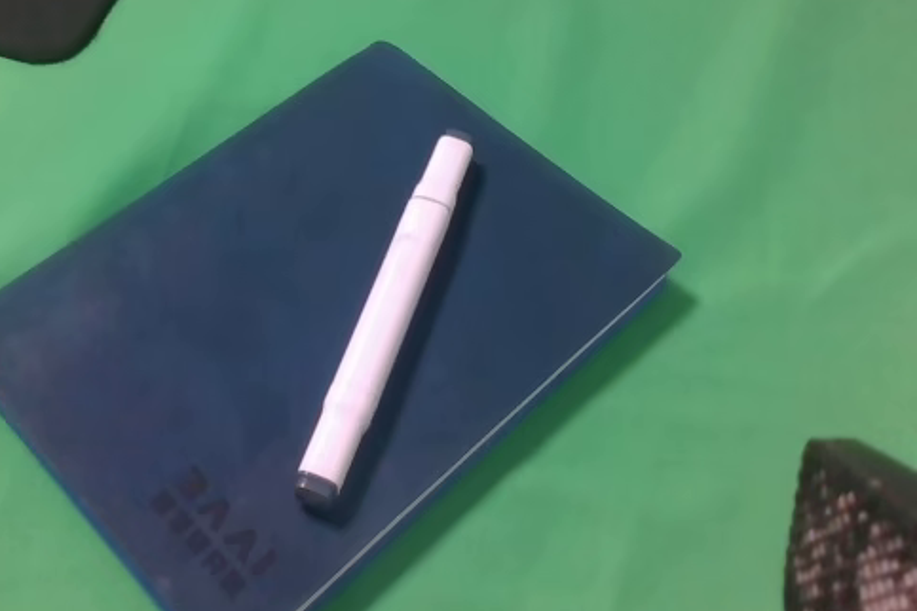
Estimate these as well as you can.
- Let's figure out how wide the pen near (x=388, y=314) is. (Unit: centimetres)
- 1.6 centimetres
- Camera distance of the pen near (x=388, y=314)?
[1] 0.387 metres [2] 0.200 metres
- 1
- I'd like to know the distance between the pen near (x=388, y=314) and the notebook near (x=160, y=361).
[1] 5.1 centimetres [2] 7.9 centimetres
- 2
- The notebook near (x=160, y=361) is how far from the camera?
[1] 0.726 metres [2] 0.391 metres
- 2
